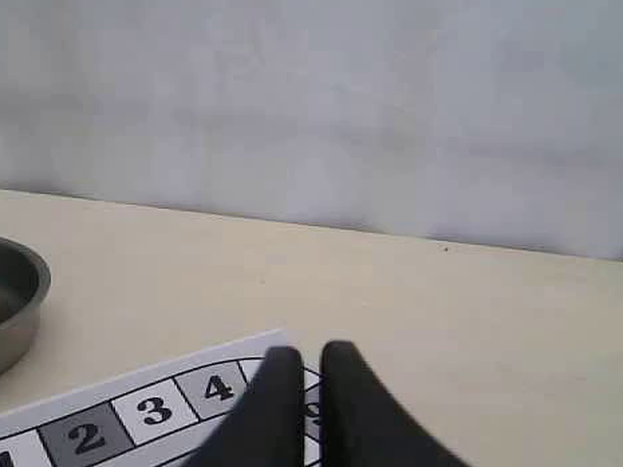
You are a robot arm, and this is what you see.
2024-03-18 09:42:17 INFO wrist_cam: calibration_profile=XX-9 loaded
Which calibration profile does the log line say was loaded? The calibration profile loaded was XX-9.
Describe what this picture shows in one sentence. A dark gripper points over a pale wooden surface with a strip of numbered squares and the edge of a grey metal container on it, in front of a plain whitish backdrop.
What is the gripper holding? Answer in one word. Nothing
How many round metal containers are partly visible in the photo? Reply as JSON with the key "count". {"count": 1}
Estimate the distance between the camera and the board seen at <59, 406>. 43cm
